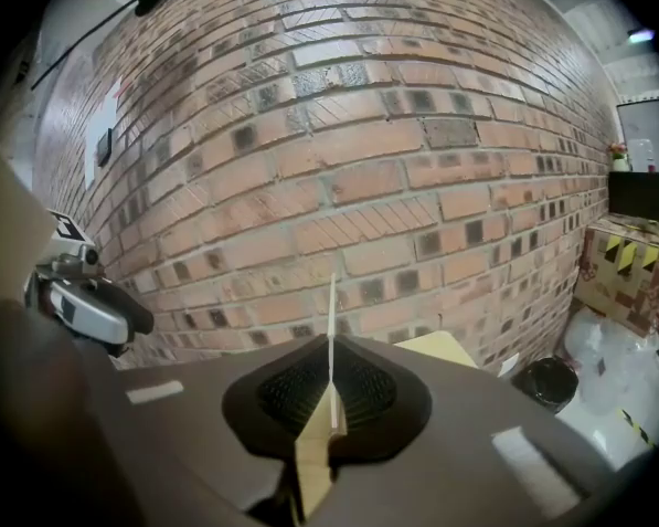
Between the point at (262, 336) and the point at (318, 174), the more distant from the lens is the point at (262, 336).
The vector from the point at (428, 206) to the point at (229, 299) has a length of 40.4 centimetres.
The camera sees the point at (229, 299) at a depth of 30.4 centimetres.
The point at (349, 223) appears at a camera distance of 25.2 centimetres.
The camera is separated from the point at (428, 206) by 23.8 centimetres.
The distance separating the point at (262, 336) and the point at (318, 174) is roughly 33.1 centimetres.
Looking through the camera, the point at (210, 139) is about 20.8 centimetres away.
